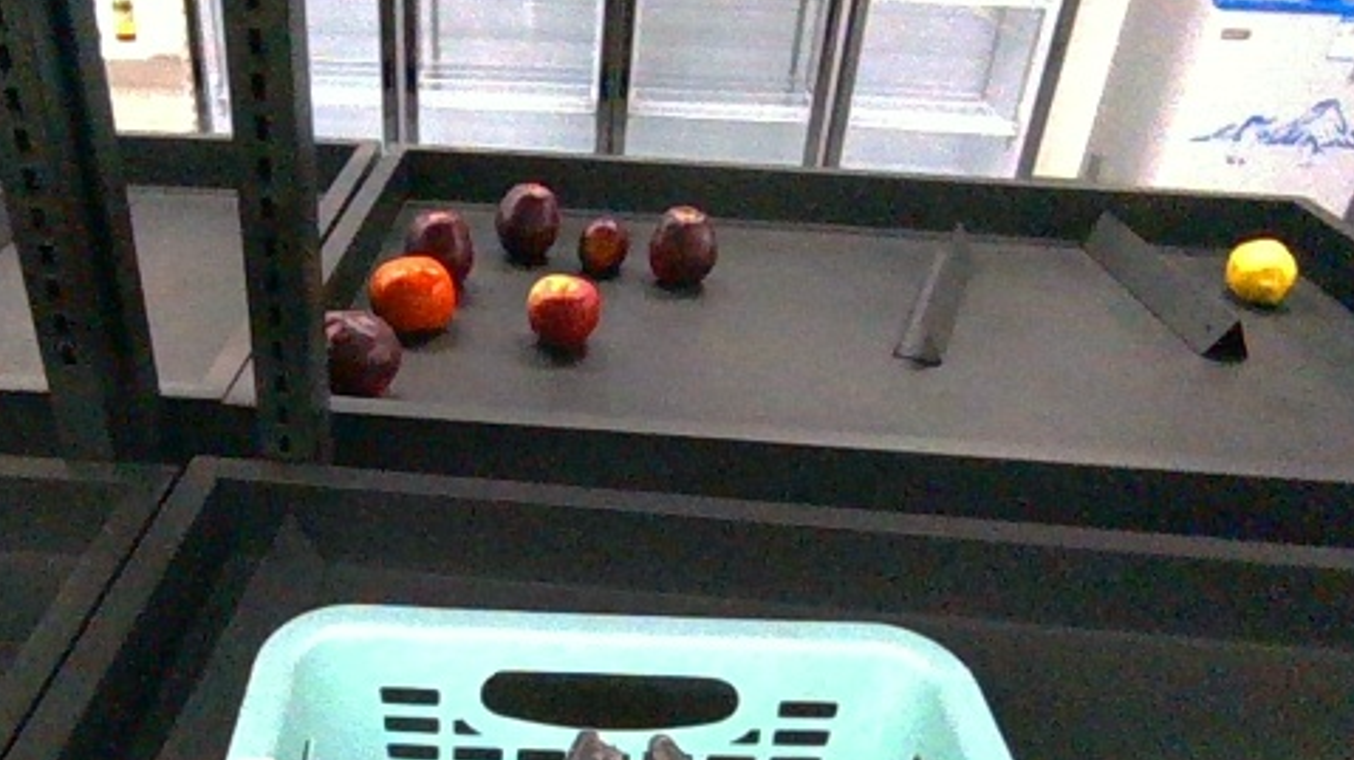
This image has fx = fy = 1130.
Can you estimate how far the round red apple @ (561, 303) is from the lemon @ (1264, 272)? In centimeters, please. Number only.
82.9

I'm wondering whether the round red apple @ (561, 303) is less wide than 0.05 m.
No.

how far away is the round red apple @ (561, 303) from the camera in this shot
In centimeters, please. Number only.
115.8

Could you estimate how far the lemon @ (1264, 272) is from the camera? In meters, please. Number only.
1.287

